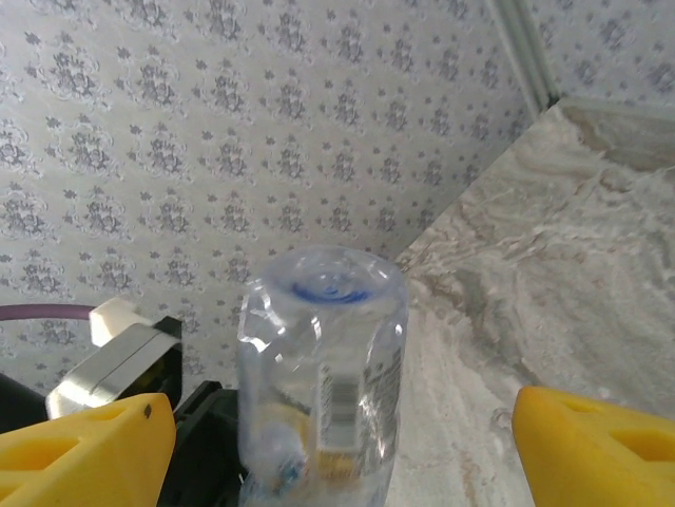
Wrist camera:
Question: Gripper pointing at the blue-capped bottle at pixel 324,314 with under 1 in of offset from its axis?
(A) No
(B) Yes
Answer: B

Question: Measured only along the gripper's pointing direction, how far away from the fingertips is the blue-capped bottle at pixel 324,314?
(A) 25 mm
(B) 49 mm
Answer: A

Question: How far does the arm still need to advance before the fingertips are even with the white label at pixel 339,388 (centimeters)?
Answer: 1.9 cm

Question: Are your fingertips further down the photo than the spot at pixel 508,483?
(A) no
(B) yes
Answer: A

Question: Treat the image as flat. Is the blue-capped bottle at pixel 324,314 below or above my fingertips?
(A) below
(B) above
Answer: B

